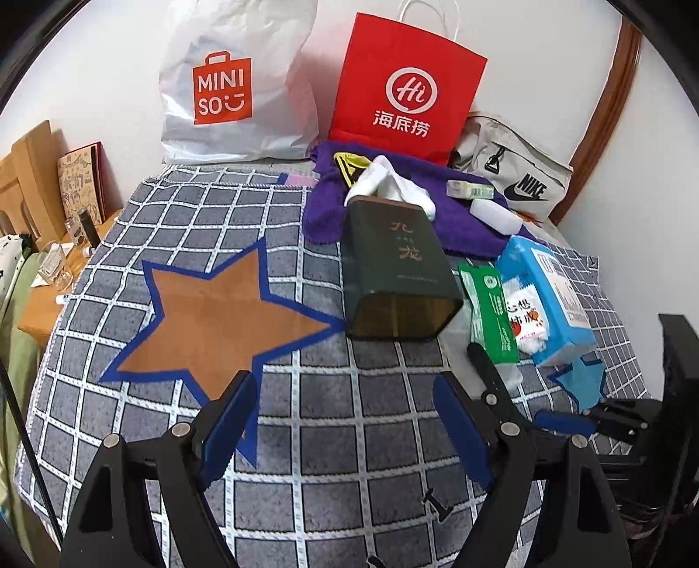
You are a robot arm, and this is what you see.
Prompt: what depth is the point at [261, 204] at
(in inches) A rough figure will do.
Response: 11 in.

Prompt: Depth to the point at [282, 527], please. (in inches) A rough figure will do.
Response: 5 in.

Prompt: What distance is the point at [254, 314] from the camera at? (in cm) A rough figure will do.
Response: 20 cm.

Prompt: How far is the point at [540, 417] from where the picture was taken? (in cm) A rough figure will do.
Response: 17 cm.

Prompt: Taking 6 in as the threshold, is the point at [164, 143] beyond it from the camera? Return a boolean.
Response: True

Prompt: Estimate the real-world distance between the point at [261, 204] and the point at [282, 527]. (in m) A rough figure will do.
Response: 0.31 m.

